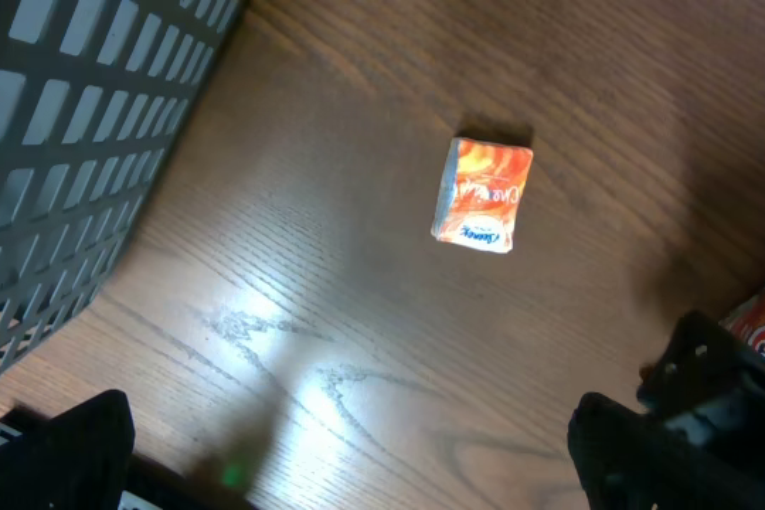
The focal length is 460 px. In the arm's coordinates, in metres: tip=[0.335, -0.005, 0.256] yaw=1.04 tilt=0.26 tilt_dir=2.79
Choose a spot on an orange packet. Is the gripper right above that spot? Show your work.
Orange packet: pixel (488, 167)
Going straight down, the gripper lands at: (362, 229)
Error right in the image: about 0.086 m
Error up in the image: about 0.048 m
Image right, in the arm's axes = (cos(yaw), sin(yaw)) = (cos(1.04), sin(1.04)) = (0.506, 0.862)
Image up, in the arm's axes = (-sin(yaw), cos(yaw)) = (-0.862, 0.506)
Move = error right * image right + error up * image up = 0.086 * (0.506, 0.862) + 0.048 * (-0.862, 0.506) = (0.002, 0.098) m
Target = tip + move = (0.335, -0.005) + (0.002, 0.098) = (0.337, 0.093) m
Length of the move = sqrt(0.002^2 + 0.098^2) = 0.098 m
Lined up (within 0.02 m)? 0.098 >= 0.02, so no
